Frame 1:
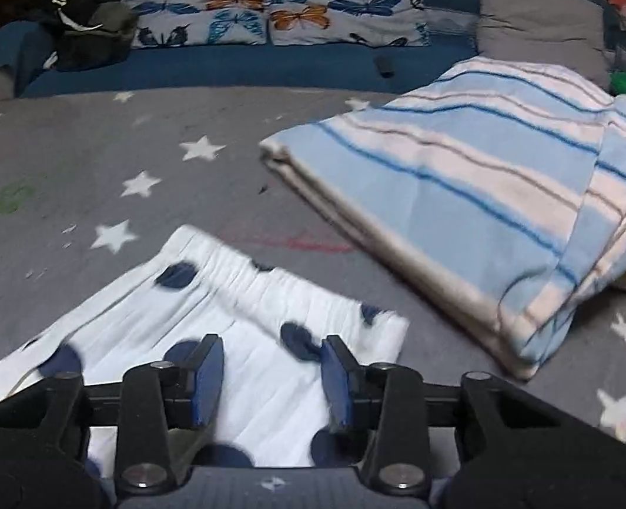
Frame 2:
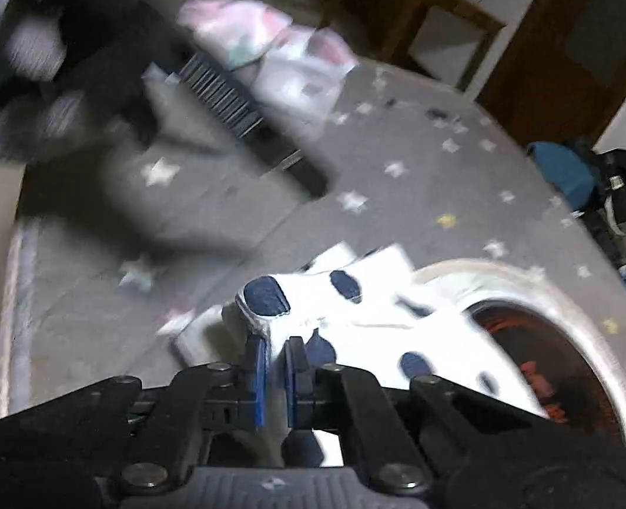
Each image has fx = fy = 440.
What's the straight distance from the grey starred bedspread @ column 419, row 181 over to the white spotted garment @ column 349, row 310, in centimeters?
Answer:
Approx. 28.9 cm.
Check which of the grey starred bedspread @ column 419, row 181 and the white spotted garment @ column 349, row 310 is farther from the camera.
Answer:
The grey starred bedspread.
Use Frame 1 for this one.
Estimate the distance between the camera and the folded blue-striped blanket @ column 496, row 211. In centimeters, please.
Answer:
Approx. 17.9 cm.
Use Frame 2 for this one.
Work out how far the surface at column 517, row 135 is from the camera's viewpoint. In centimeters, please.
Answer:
Approx. 241.9 cm.
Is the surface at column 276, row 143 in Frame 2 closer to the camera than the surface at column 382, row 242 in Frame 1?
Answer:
Yes.
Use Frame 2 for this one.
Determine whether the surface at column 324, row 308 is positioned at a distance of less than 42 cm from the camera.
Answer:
Yes.
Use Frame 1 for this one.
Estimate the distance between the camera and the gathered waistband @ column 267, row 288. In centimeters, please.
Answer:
Approx. 19.1 cm.
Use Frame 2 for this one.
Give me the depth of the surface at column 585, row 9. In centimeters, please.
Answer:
Approx. 186.4 cm.
